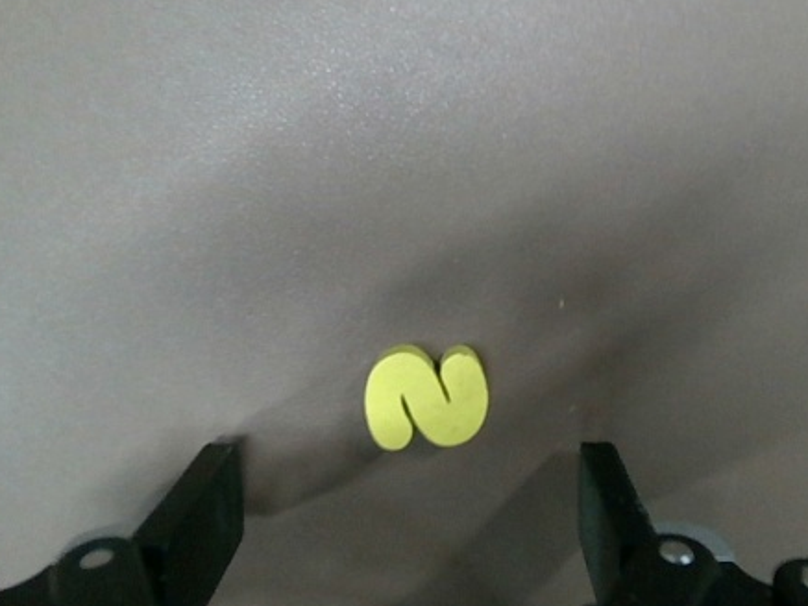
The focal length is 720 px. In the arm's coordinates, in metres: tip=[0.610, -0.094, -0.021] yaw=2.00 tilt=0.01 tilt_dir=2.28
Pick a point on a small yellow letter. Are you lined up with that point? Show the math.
Small yellow letter: pixel (405, 394)
Where the gripper would land: (409, 469)
Offset right in the picture ~ 0.001 m
Offset up in the picture ~ 0.023 m
Picture right, in the arm's axes = (cos(yaw), sin(yaw)) = (cos(2.00), sin(2.00)) = (-0.416, 0.909)
Picture up, in the arm's axes = (-sin(yaw), cos(yaw)) = (-0.909, -0.416)
Move = offset right * picture right + offset up * picture up = 0.001 * (-0.416, 0.909) + 0.023 * (-0.909, -0.416) = (-0.021, -0.009) m
Goal = tip + move = (0.610, -0.094) + (-0.021, -0.009) = (0.589, -0.103) m
Distance to move = sqrt((-0.021)**2 + (-0.009)**2) = 0.023 m
Lined up (within 0.02 m)? 0.023 >= 0.02, so no
